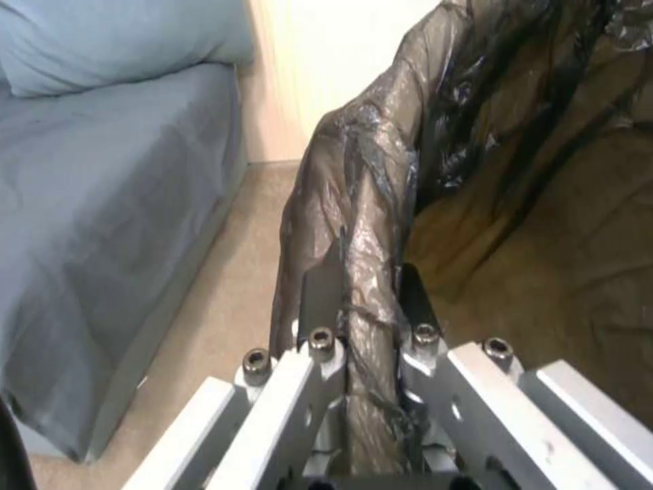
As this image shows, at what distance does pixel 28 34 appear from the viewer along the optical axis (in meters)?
0.791

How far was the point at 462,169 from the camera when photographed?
0.595 ft

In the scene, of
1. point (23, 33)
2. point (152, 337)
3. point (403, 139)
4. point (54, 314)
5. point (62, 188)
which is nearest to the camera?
point (403, 139)

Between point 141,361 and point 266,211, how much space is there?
46.9 centimetres

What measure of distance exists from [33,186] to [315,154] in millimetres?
603

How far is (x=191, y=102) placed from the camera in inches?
30.02

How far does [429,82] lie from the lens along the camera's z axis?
13.3 cm

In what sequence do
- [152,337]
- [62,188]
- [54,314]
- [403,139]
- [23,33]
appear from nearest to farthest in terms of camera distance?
[403,139], [54,314], [62,188], [152,337], [23,33]

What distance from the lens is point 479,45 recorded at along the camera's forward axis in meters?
0.144

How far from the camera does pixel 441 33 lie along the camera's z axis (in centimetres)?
13.5

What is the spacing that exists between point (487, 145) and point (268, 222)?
81.7cm

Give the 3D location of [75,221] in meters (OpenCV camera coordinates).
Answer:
(-0.350, -0.030, 0.469)

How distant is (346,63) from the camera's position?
969mm

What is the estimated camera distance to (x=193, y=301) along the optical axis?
0.791 meters

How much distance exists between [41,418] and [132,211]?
0.255m

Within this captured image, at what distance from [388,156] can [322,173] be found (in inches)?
1.31

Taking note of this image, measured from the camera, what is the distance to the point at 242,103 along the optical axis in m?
1.060

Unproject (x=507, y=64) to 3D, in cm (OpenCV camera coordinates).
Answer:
(8.8, -6.7, 15.9)

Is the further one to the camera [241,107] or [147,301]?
[241,107]

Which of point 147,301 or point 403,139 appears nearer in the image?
point 403,139

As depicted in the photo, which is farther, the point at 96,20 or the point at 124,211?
the point at 96,20

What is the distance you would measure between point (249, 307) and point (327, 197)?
0.646m

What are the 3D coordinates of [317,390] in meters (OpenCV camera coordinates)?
(-0.002, 0.029, 0.093)
